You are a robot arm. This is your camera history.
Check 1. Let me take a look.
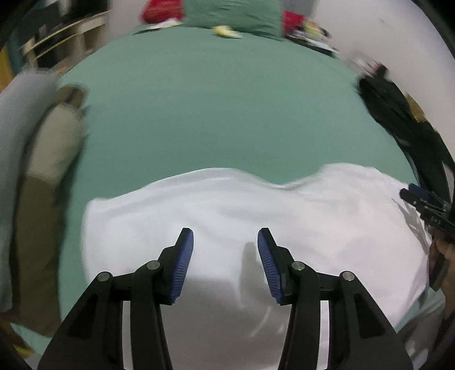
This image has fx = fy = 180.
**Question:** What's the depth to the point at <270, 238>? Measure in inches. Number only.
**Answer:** 4.1

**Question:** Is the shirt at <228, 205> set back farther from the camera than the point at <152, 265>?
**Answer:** yes

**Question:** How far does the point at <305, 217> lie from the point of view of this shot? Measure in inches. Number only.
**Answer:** 6.7

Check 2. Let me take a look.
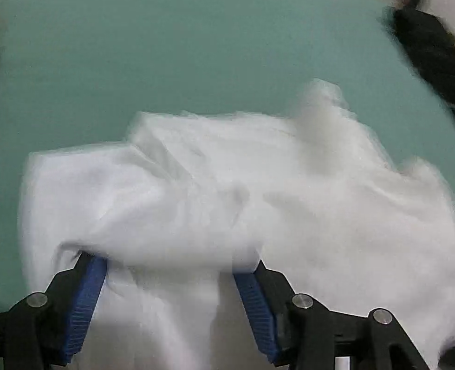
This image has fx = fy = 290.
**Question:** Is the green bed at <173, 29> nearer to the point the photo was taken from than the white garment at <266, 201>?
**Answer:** no

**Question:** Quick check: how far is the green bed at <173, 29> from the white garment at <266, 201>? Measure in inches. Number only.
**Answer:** 7.7

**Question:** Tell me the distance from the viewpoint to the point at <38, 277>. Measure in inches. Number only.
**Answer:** 4.1

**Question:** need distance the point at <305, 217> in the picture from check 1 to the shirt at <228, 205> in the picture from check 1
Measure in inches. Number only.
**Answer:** 3.3

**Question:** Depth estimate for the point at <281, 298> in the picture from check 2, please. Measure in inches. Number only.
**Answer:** 3.3

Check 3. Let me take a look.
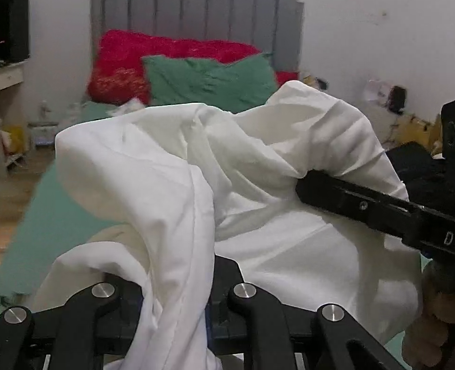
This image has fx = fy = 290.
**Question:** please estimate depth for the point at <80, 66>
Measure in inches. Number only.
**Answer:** 63.8

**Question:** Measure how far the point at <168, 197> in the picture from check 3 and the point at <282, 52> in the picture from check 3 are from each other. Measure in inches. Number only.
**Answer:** 84.8

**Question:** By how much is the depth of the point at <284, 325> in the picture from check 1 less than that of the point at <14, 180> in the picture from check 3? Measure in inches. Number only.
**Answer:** 51.1

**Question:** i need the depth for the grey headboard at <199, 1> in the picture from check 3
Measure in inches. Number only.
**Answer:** 63.8

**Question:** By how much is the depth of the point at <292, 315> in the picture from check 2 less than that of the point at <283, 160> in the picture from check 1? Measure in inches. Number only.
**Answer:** 5.5

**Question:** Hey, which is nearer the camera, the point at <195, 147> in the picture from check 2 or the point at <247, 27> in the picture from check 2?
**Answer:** point at <195, 147> in the picture from check 2

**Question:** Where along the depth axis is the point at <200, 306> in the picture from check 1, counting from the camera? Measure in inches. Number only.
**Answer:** 4.6

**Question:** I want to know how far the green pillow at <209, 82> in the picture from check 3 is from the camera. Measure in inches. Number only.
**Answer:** 51.3

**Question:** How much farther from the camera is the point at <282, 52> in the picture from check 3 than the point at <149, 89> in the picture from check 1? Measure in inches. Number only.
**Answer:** 66.9

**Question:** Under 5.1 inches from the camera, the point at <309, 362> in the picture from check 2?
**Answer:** yes

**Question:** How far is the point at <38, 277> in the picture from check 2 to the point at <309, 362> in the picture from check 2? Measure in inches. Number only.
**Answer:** 4.4

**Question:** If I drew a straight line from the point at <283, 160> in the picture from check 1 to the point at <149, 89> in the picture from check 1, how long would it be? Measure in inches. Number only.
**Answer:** 10.5

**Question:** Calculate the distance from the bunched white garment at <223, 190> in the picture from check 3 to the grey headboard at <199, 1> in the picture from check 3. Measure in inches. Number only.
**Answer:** 74.8

